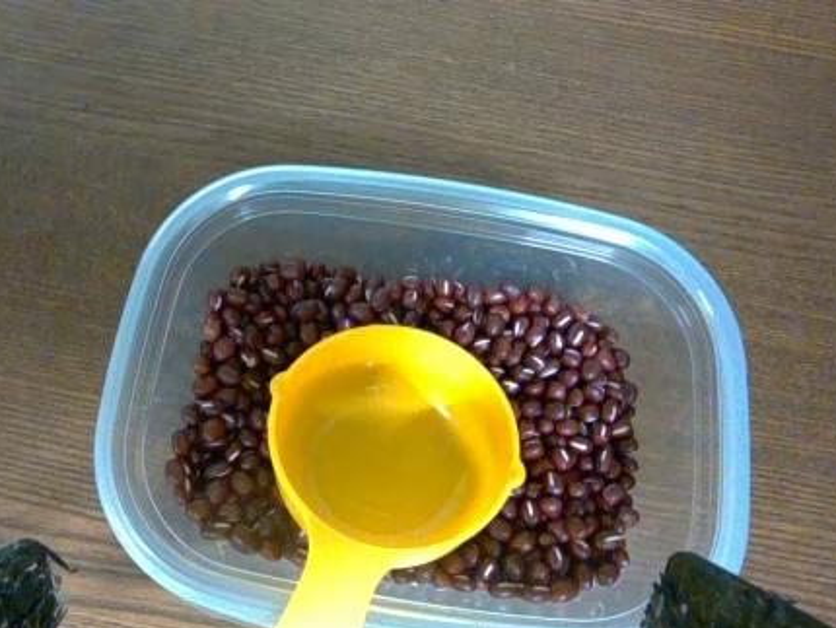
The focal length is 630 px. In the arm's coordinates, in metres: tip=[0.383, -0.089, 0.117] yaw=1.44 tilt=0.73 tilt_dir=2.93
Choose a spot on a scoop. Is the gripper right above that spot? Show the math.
Scoop: at (393, 424)
Going straight down, the gripper lands at: (345, 568)
Error right in the picture ≈ 0.014 m
Error up in the picture ≈ 0.037 m
Picture right, in the arm's axes = (cos(yaw), sin(yaw)) = (cos(1.44), sin(1.44)) = (0.130, 0.991)
Picture up, in the arm's axes = (-sin(yaw), cos(yaw)) = (-0.991, 0.130)
Move = error right * picture right + error up * picture up = 0.014 * (0.130, 0.991) + 0.037 * (-0.991, 0.130) = (-0.035, 0.019) m
Target = tip + move = (0.383, -0.089) + (-0.035, 0.019) = (0.348, -0.070) m
Distance to move = sqrt((-0.035)^2 + 0.019^2) = 0.040 m
Lined up (within 0.02 m)? 0.040 >= 0.02, so no
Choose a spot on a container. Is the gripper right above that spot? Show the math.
Container: at (380, 222)
Going straight down, the gripper lands at: (345, 568)
Error right in the picture ≈ 0.009 m
Error up in the picture ≈ 0.092 m
Picture right, in the arm's axes = (cos(yaw), sin(yaw)) = (cos(1.44), sin(1.44)) = (0.130, 0.991)
Picture up, in the arm's axes = (-sin(yaw), cos(yaw)) = (-0.991, 0.130)
Move = error right * picture right + error up * picture up = 0.009 * (0.130, 0.991) + 0.092 * (-0.991, 0.130) = (-0.090, 0.021) m
Target = tip + move = (0.383, -0.089) + (-0.090, 0.021) = (0.293, -0.068) m
Distance to move = sqrt((-0.090)^2 + 0.021^2) = 0.092 m
Lined up (within 0.02 m)? 0.092 >= 0.02, so no
